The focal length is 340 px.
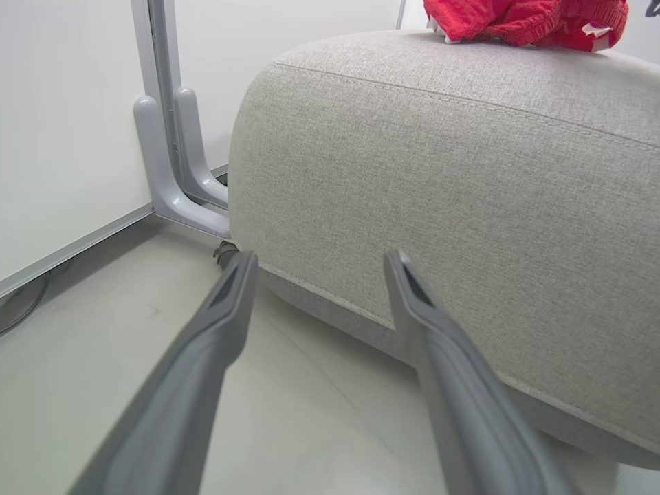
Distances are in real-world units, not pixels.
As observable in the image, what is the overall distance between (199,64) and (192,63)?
15 mm

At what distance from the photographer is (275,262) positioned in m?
0.379

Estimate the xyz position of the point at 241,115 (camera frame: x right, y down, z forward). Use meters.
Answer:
(-0.090, -0.134, 0.338)

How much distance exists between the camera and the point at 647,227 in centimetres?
20.1

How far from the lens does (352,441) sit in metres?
0.365

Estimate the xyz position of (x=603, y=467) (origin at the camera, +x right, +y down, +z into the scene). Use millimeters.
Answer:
(301, 244, 360)

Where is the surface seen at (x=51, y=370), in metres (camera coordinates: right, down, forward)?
(-0.326, 0.145, 0.386)

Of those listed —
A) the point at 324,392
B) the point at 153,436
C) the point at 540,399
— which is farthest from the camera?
the point at 324,392

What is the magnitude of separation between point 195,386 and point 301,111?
0.265 m

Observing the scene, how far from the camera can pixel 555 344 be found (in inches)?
10.18

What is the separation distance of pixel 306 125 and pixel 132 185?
350mm

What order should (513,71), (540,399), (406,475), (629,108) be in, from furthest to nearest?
(406,475) > (540,399) > (513,71) > (629,108)

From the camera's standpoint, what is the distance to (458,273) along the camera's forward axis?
271mm

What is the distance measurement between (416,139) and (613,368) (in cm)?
22.3

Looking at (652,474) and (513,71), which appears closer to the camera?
(513,71)

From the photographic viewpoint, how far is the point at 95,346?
0.420m

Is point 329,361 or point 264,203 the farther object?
point 329,361

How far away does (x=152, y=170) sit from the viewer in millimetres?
516

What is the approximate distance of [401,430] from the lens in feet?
1.249

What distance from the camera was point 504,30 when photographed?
0.966 feet

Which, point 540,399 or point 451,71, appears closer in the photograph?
point 451,71

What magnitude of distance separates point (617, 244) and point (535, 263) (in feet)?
0.161

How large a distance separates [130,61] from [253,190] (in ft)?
0.880
